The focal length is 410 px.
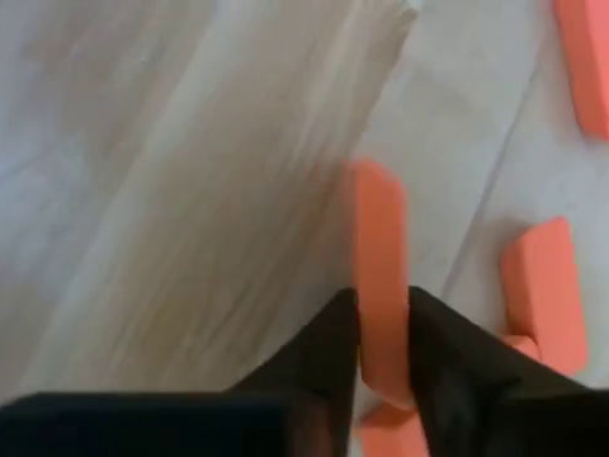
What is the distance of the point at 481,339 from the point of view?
0.236 ft

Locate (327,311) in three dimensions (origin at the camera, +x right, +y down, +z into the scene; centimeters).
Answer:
(0.5, 1.7, 8.6)

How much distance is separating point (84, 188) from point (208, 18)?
0.035 meters

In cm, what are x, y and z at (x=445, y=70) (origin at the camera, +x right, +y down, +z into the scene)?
(3.0, -3.4, 8.6)

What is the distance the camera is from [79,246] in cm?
7.1

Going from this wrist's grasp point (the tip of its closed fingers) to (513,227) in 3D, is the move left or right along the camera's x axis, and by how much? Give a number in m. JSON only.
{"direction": "right", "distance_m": 0.032}

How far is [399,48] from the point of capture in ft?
0.269

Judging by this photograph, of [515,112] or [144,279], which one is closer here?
[144,279]

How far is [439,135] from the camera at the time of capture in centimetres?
8.7

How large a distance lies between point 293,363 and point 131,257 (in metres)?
0.033

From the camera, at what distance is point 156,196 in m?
0.072

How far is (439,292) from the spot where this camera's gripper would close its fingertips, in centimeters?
1.8

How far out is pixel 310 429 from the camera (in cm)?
3.9

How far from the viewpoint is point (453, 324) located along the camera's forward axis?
3.12 inches

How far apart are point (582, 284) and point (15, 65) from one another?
0.440ft

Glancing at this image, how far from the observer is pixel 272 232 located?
0.079 metres

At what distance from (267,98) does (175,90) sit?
0.61 inches

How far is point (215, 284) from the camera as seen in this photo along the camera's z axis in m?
0.077

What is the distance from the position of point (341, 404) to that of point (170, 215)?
43mm

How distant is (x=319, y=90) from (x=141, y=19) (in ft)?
0.103

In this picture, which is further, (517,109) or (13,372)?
(517,109)

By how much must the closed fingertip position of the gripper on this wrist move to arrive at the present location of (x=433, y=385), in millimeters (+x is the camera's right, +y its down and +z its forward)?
(4, 10, -31)

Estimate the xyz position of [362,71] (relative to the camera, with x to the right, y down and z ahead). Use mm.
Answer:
(11, -31, 80)

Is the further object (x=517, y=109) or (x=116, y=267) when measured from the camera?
(x=517, y=109)
